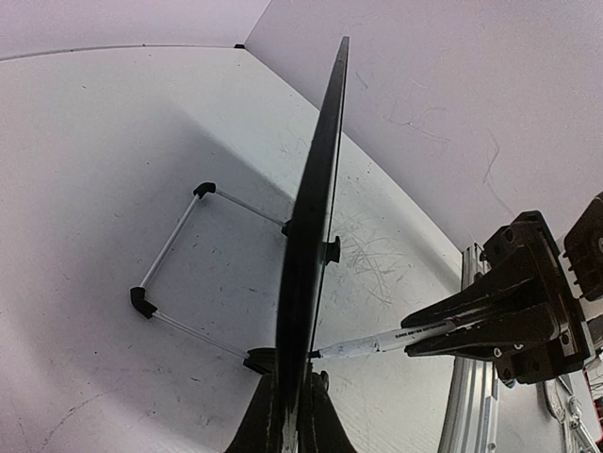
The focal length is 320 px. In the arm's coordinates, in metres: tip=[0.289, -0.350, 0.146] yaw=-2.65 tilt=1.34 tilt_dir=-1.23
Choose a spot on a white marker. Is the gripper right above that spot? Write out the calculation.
White marker: pixel (397, 339)
Where the gripper would land: (179, 434)
Error right in the picture ≈ 0.066 m
Error up in the picture ≈ 0.037 m
Picture right, in the arm's axes = (cos(yaw), sin(yaw)) = (cos(-2.65), sin(-2.65)) = (-0.882, -0.472)
Picture up, in the arm's axes = (-sin(yaw), cos(yaw)) = (0.472, -0.882)
Move = error right × picture right + error up × picture up = 0.066 × (-0.882, -0.472) + 0.037 × (0.472, -0.882) = (-0.041, -0.064) m
Goal = tip + move = (0.289, -0.350) + (-0.041, -0.064) = (0.248, -0.414) m
Length of the move = √((-0.041)² + (-0.064)²) = 0.076 m
Lined up (within 0.02 m)? 0.076 ≥ 0.02, so no
